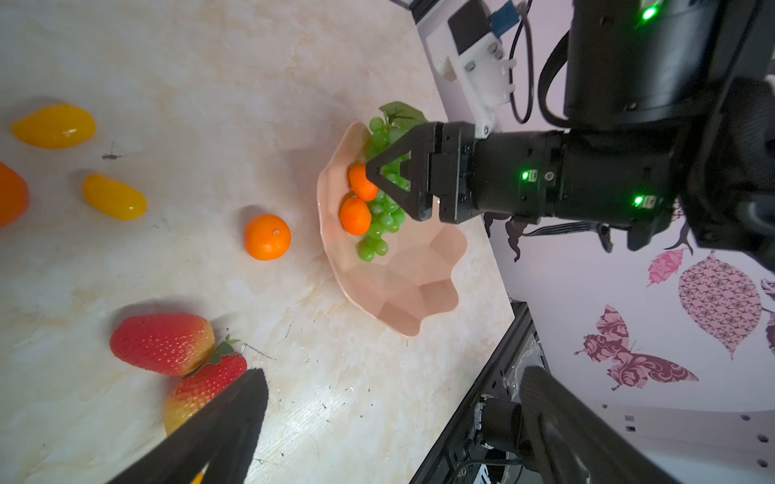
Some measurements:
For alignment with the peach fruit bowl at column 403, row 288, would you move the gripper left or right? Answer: Right.
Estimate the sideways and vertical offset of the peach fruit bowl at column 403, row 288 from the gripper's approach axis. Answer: 1.9 centimetres right, then 14.1 centimetres down.
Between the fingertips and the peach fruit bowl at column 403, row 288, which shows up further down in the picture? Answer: The fingertips.
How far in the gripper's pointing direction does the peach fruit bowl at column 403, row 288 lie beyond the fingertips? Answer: Around 23.3 centimetres.
